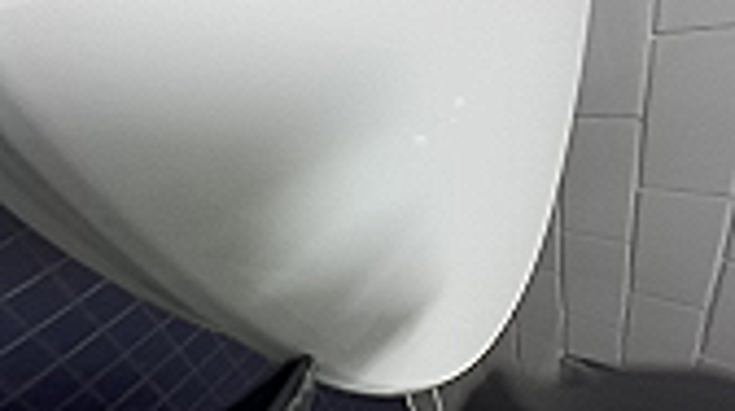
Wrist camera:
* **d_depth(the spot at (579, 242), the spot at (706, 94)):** 0.156 metres.
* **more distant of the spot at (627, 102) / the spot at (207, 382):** The spot at (207, 382).
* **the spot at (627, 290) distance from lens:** 0.502 metres.
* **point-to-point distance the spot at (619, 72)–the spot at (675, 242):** 0.205 metres.
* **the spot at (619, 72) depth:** 0.382 metres.
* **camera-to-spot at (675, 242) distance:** 0.435 metres.
